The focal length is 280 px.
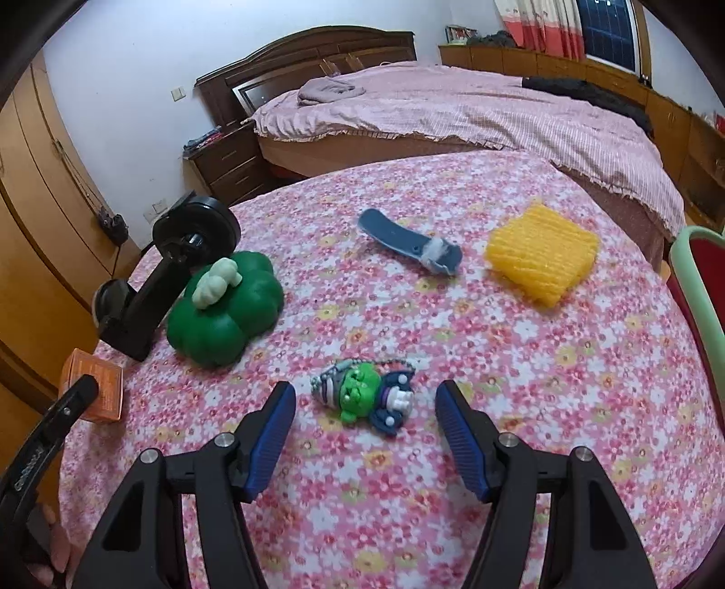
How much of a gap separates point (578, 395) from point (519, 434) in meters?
0.04

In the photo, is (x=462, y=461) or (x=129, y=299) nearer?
(x=462, y=461)

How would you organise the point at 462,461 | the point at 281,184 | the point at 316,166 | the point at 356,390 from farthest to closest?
1. the point at 281,184
2. the point at 316,166
3. the point at 356,390
4. the point at 462,461

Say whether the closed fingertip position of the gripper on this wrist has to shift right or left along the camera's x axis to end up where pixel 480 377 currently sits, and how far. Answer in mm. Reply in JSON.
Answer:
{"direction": "right", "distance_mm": 54}

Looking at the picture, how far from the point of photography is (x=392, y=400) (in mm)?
114

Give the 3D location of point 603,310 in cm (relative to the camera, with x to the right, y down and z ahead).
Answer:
(14.2, -0.3, 12.0)

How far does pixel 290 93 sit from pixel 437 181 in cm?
183.2

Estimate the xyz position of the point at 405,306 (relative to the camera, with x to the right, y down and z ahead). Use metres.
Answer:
(0.023, -0.005, 0.156)

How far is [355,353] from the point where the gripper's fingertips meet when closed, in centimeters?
2.3

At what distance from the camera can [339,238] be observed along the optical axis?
209 mm

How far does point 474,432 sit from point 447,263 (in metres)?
0.10

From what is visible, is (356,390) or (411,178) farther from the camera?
(411,178)

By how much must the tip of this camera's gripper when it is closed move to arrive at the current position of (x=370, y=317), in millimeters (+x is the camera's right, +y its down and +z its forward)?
(3, -35, 27)

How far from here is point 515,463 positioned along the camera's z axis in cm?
6.3

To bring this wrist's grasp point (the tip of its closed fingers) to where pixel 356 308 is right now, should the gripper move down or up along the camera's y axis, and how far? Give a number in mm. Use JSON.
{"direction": "up", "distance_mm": 40}

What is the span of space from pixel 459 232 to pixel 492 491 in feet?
0.55

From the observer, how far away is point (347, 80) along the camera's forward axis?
1.34 meters

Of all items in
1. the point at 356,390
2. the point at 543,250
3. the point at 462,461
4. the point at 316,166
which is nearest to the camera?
the point at 462,461

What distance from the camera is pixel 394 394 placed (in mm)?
116

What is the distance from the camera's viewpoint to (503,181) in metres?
0.22

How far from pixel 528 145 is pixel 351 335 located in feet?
2.08

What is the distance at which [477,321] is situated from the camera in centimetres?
13.9

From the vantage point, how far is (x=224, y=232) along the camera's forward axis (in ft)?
0.68

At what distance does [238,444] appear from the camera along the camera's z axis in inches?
2.91

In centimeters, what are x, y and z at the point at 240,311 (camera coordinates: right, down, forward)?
(-7.4, -0.2, 15.7)
